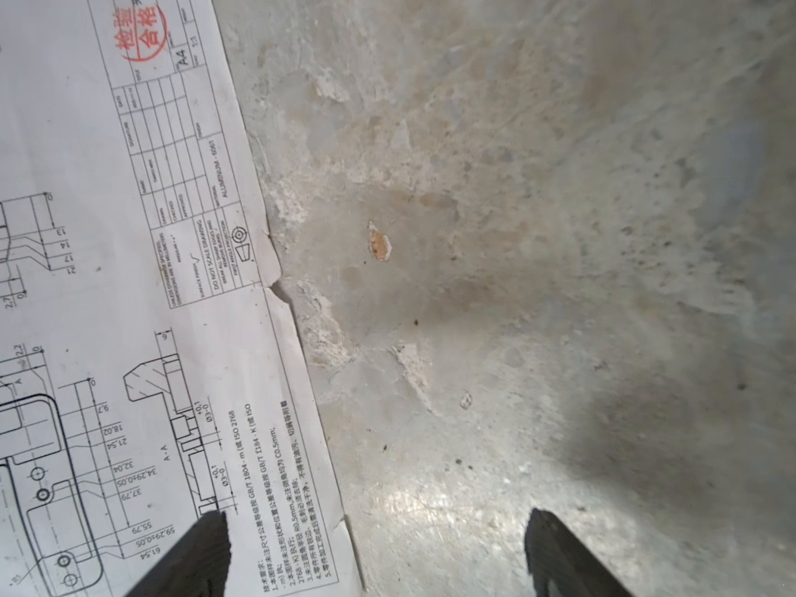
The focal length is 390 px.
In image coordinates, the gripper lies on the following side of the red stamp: right.
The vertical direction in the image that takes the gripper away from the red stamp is down.
